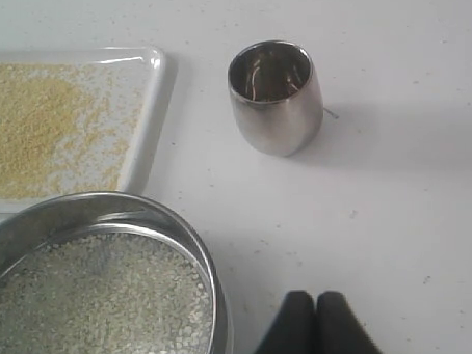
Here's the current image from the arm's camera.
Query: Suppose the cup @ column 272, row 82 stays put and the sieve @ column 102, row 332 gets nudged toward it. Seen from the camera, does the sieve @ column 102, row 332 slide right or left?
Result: right
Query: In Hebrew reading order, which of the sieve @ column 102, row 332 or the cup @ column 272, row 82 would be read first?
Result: the cup
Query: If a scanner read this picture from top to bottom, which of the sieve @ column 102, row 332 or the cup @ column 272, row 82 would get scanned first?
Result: the cup
